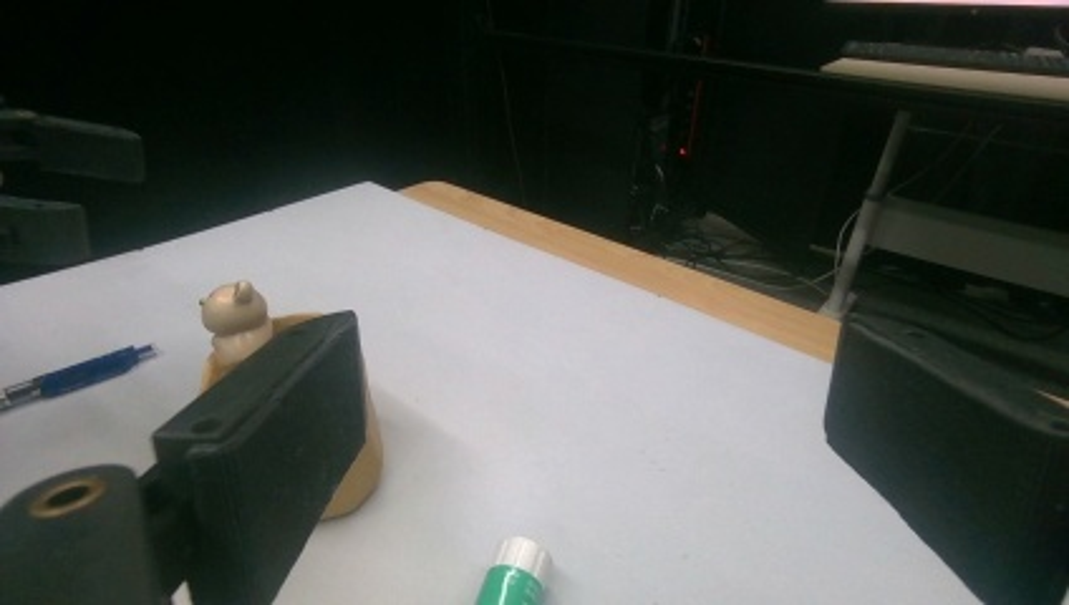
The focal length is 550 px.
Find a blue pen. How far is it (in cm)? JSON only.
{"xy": [112, 364], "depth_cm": 34.8}
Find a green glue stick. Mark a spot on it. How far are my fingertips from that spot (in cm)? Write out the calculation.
Where the fingertips would meet: at (578, 334), depth ≈ 11.2 cm
Green glue stick: at (518, 563), depth ≈ 22.2 cm
Forward = object depth − fingertip depth = 22.2 − 11.2 = 11.0 cm
Right of the fingertips ≈ -1.6 cm
Down from the fingertips ≈ 10.0 cm
Distance = √(forward² + right² + down²) = √(11.0² + (-1.6)² + 10.0²) = 15.0 cm
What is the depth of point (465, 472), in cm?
29.3
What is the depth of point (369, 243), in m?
0.523
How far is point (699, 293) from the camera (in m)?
0.494
